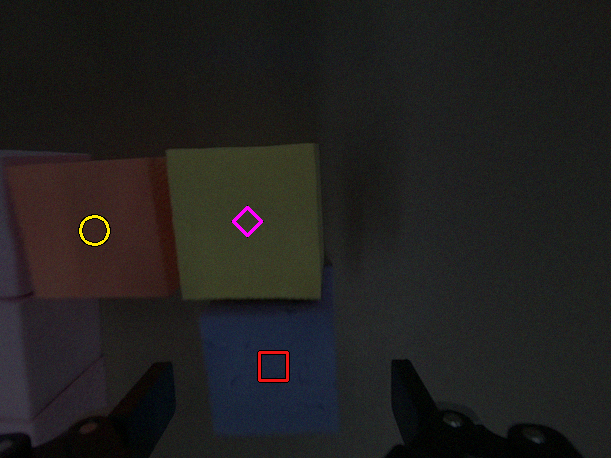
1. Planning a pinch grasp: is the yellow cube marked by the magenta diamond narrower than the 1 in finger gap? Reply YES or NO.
NO
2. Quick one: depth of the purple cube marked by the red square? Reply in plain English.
6.2 in or so.
